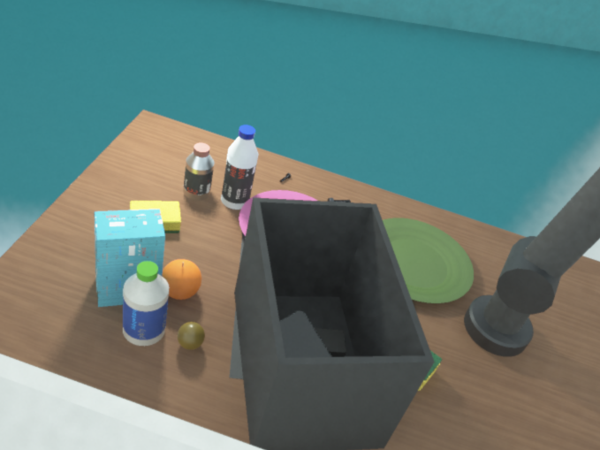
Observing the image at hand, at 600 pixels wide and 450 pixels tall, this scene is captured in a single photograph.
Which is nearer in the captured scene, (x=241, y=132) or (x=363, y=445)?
(x=363, y=445)

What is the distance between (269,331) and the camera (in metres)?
0.786

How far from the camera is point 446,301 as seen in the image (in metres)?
1.147

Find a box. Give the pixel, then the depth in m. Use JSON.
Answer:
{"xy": [125, 248], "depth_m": 0.932}

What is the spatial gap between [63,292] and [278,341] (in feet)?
1.465

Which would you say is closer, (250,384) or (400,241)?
(250,384)

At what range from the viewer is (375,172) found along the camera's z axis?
289.1 cm

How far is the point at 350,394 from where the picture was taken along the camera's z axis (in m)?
0.798

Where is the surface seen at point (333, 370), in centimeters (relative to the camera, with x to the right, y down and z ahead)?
(4.1, 17.7, 75.3)

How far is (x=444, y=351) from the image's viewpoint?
3.549 ft

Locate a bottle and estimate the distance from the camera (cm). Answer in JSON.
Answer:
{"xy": [198, 173], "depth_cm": 119.7}

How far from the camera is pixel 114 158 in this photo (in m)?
1.287

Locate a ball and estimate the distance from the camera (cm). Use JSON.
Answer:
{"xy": [191, 335], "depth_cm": 95.3}

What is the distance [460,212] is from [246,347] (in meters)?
2.042

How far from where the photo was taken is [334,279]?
3.567 ft

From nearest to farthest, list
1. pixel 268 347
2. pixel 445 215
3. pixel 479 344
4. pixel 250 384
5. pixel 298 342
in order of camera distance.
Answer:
pixel 268 347 < pixel 250 384 < pixel 298 342 < pixel 479 344 < pixel 445 215

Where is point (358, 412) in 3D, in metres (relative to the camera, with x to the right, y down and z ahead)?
(0.078, 0.252, 0.833)

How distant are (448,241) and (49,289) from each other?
769 mm

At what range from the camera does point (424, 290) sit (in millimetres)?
1172

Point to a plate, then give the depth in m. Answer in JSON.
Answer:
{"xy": [429, 261], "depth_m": 1.242}

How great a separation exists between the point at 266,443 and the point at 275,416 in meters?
0.069
